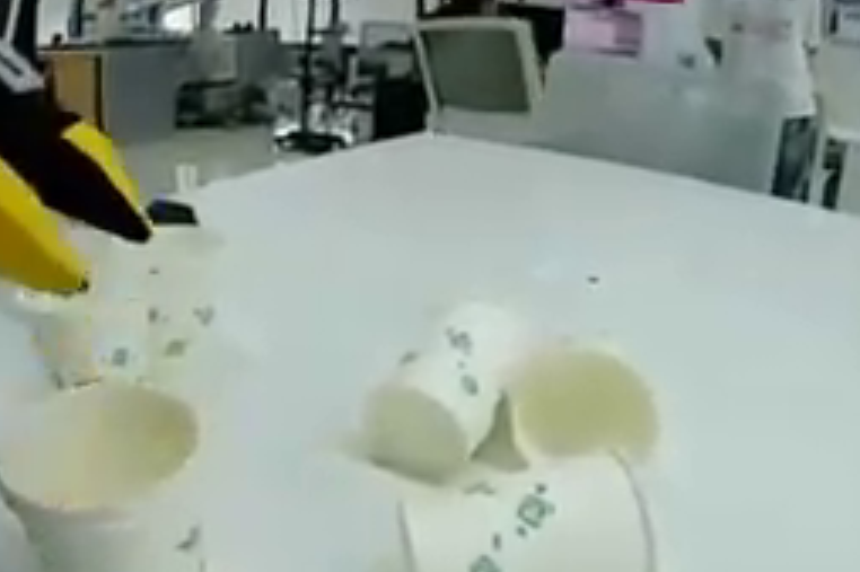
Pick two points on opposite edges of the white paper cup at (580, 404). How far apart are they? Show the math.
Actual size ≈ 7.2 cm
Opposite edges: (509, 404), (655, 404)
Apparent size = 655 - 509 = 146 px
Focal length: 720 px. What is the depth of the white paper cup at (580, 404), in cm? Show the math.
Depth = focal length * actual size / apparent size = 720 * 7.2 / 146 = 35.5 cm
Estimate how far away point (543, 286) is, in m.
0.624
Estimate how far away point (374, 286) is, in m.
0.592
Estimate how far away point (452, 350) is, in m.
0.355
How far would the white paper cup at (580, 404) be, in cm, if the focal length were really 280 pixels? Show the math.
Depth = focal length * actual size / apparent size = 280 * 7.2 / 146 = 13.8 cm
